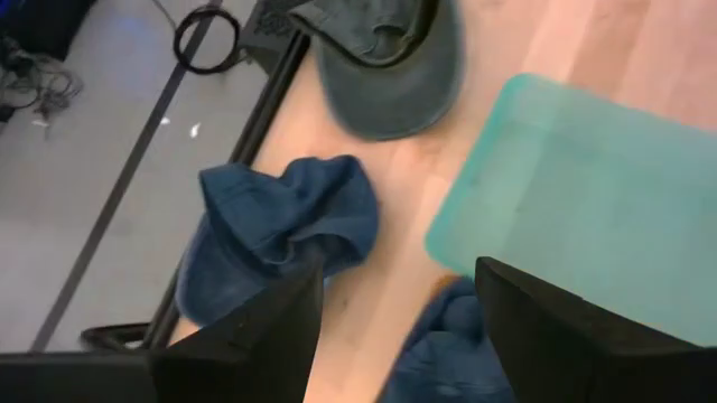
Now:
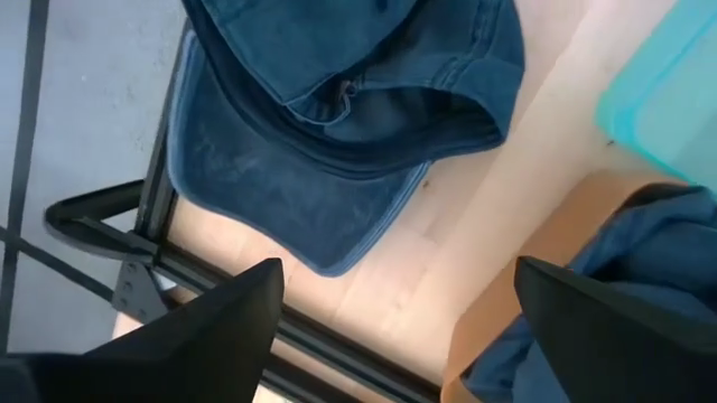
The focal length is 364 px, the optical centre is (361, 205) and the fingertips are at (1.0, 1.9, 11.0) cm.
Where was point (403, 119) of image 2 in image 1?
[325, 257]
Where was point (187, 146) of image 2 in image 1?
[191, 278]
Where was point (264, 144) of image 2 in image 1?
[241, 277]
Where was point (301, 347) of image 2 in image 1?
out of view
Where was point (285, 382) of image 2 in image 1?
out of view
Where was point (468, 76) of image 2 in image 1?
[344, 226]
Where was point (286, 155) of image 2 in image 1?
[254, 284]
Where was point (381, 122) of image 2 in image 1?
[313, 260]
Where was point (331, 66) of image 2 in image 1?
[275, 225]
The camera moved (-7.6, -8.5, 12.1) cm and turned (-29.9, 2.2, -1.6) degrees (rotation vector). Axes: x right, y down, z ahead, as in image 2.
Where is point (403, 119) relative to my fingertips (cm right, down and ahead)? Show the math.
In image 1: (325, 257)
Lens distortion: small
With the camera's turn undone = (325, 257) rotated by (29.9, -2.2, 1.6) degrees = (309, 58)
Parallax in x = 309 − 403 = -94 px
Pixels from centre = 309 − 361 = -52 px
Depth = (focal length × move right − pixels from centre × move ahead) ÷ parallax = (364 × (-7.6) − (-52) × 12.1) ÷ (-94) = (-2766.4 − (-629.2)) ÷ (-94) = -2137.2 ÷ (-94) = 22.7 cm
Right of the camera = (x − centre x) × depth ÷ focal length = (403 − 361) × 22.7 ÷ 364 = 2.6 cm
Down from the camera = (y − centre y) × depth ÷ focal length = (119 − 205) × 22.7 ÷ 364 = -5.4 cm
From the fingertips = (right, down, depth) − fingertips = (2.6, -5.4, 22.7) − (1.0, 1.9, 11.0) = (1.6, -7.3, 11.7) cm
Between the fingers? no
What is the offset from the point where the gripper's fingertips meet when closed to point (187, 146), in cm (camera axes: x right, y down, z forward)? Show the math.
In image 1: (191, 278)
Lens distortion: small
With the camera's turn undone = (191, 278) rotated by (29.9, -2.2, 1.6) degrees = (167, 77)
Parallax in y = 77 − 146 = -69 px
Pixels from centre = 77 − 205 = -128 px
Depth = (focal length × move down − pixels from centre × move ahead) ÷ parallax = (364 × (-8.5) − (-128) × 12.1) ÷ (-69) = (-3094 − (-1548.8)) ÷ (-69) = -1545.2 ÷ (-69) = 22.4 cm
Right of the camera = (x − centre x) × depth ÷ focal length = (187 − 361) × 22.4 ÷ 364 = -10.7 cm
Down from the camera = (y − centre y) × depth ÷ focal length = (146 − 205) × 22.4 ÷ 364 = -3.6 cm
From the fingertips = (right, down, depth) − fingertips = (-10.7, -3.6, 22.4) − (1.0, 1.9, 11.0) = (-11.7, -5.5, 11.4) cm
Between the fingers? no
